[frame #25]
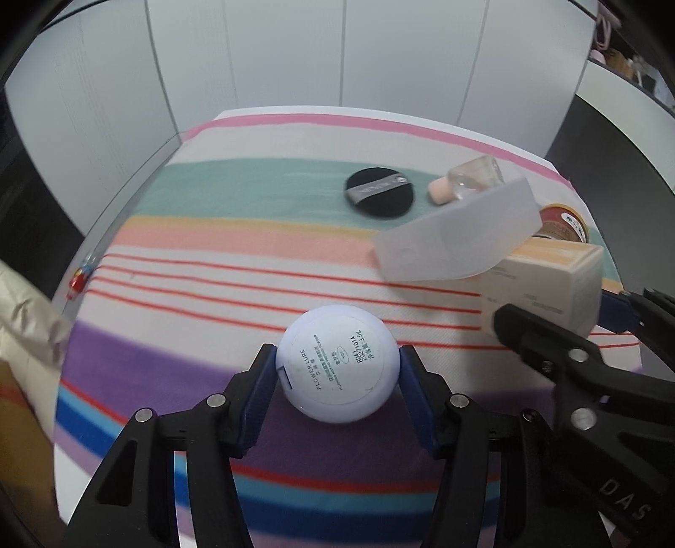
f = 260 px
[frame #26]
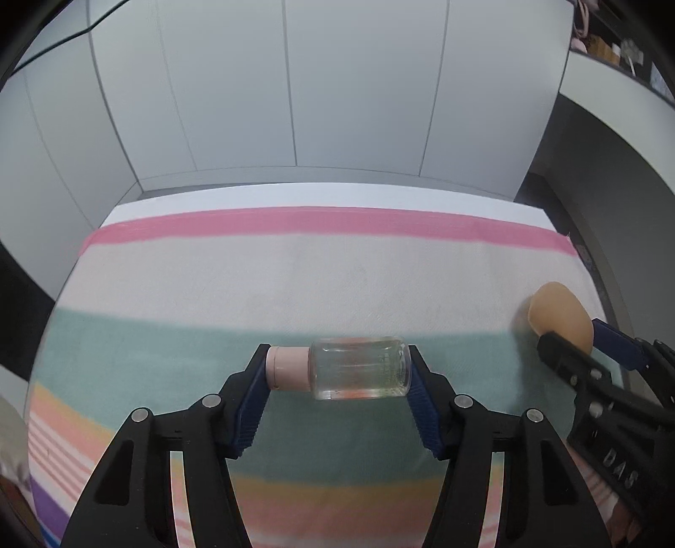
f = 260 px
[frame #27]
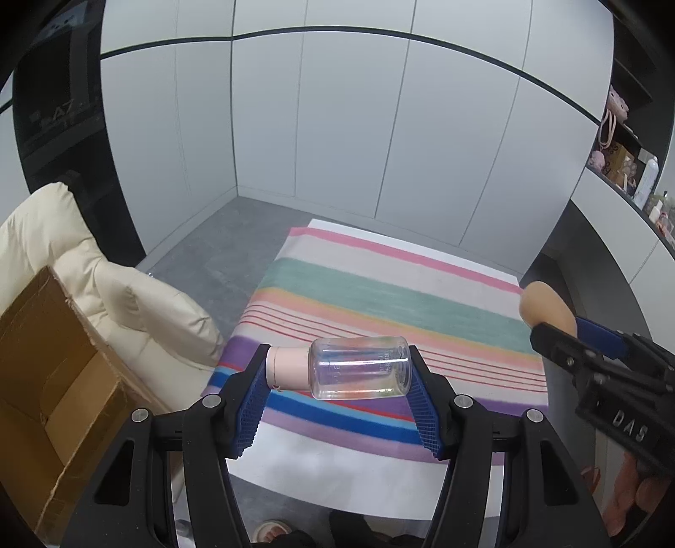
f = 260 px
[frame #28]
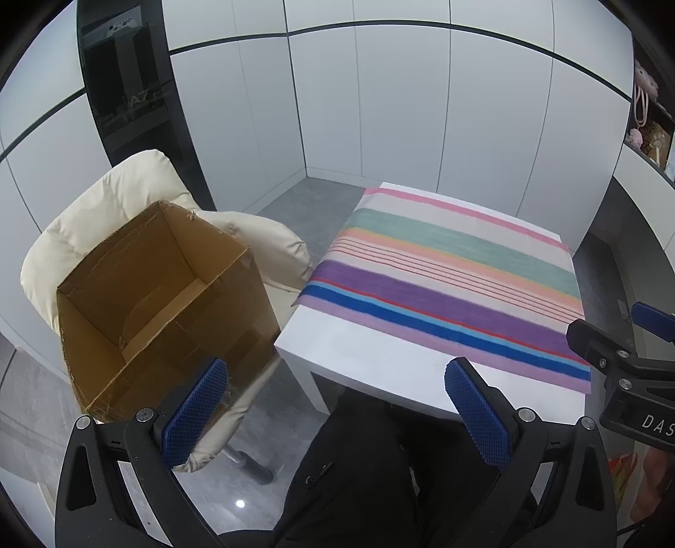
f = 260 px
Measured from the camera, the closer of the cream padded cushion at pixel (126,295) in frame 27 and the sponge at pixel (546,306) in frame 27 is the sponge.
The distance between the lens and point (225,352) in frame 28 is 30.1cm.
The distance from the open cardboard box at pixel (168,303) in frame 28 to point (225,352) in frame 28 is 30.7cm.
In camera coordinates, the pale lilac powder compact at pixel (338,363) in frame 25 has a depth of 10.8cm.
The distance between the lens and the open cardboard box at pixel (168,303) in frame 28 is 49.6cm.
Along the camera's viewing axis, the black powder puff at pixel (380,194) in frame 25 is 18.1cm out.
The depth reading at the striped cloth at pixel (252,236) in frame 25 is 17.3cm.
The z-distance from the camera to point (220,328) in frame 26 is 14.8cm.
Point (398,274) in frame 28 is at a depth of 46.0cm.
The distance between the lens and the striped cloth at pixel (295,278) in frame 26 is 16.8cm.
